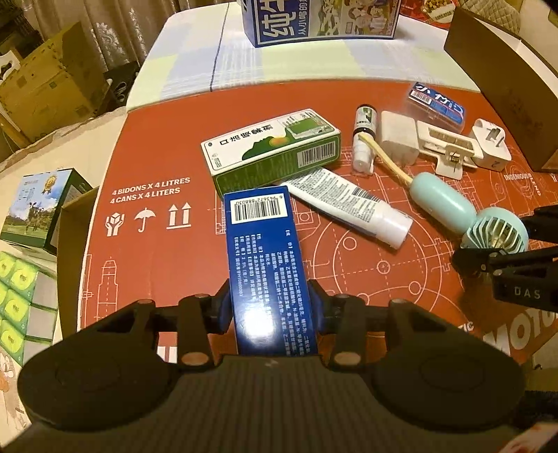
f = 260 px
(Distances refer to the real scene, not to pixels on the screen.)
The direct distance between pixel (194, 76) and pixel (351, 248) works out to 32.0 centimetres.
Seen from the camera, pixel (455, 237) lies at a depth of 20.0 centimetres.
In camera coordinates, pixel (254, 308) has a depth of 11.7 centimetres.
